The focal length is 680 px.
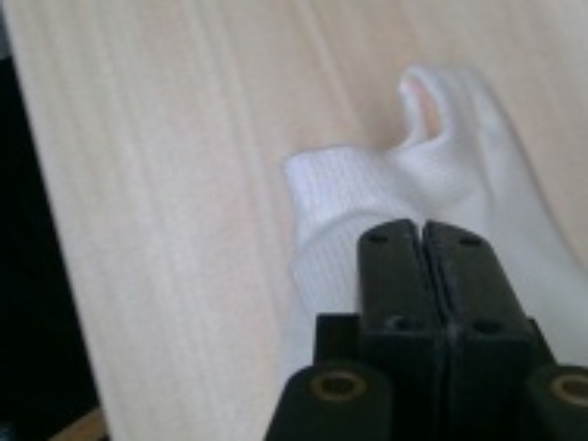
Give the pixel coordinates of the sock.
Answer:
(467, 154)

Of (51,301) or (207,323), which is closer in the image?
(207,323)

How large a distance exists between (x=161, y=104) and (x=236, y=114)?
0.070ft

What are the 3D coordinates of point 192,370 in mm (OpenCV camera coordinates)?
(-25, 37, 170)

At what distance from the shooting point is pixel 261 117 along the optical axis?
179mm

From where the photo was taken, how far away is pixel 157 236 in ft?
0.588

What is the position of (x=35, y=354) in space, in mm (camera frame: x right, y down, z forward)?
(-104, 55, 285)

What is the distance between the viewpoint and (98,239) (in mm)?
183

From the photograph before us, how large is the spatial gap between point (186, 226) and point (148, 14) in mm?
62

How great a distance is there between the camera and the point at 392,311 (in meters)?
0.076

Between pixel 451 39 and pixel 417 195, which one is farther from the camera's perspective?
pixel 451 39

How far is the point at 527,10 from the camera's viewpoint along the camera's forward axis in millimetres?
169

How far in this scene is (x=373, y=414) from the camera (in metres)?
0.064

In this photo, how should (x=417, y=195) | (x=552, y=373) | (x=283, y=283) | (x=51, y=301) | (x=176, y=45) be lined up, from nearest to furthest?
1. (x=552, y=373)
2. (x=417, y=195)
3. (x=283, y=283)
4. (x=176, y=45)
5. (x=51, y=301)

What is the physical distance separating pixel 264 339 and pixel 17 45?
111mm

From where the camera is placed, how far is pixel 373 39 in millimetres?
176

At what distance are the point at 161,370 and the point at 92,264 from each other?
3.4 centimetres

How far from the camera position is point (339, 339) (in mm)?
81
